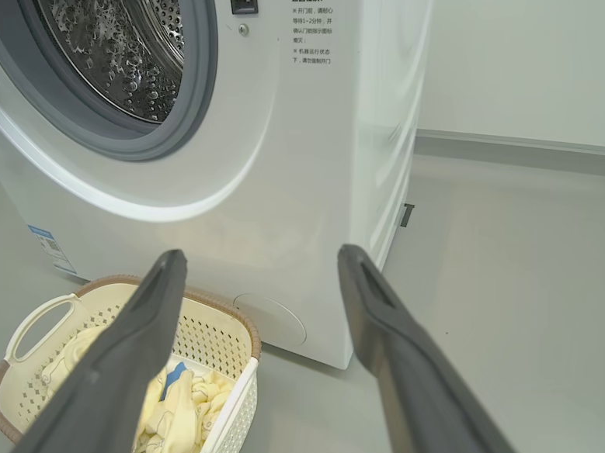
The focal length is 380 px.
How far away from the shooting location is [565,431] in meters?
0.492

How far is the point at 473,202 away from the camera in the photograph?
852 mm

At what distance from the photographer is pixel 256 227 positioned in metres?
0.412

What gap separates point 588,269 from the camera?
2.273ft

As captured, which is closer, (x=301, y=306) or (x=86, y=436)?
(x=86, y=436)

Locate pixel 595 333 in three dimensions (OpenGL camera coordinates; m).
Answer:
(0.421, -0.155, -0.595)

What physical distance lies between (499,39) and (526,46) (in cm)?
5.3

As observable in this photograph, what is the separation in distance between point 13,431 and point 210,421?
7.77 inches

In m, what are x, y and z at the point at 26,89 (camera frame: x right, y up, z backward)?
(-0.341, 0.170, -0.435)

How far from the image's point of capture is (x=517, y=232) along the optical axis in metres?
0.771

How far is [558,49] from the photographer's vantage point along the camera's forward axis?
2.525 ft

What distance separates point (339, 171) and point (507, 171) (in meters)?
0.748

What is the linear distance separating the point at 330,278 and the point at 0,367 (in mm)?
387

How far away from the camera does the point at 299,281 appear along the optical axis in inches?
17.44

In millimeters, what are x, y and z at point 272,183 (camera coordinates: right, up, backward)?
(-29, 41, -365)

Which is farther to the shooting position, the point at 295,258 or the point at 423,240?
the point at 423,240

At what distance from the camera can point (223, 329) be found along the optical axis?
1.615ft

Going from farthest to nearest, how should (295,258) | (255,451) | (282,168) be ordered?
(255,451)
(295,258)
(282,168)

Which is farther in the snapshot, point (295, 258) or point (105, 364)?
point (295, 258)

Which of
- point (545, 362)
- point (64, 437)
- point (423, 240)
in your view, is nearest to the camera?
point (64, 437)

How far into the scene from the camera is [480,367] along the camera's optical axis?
0.561m

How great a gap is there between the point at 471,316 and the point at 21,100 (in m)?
0.716

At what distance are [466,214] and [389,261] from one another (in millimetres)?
218
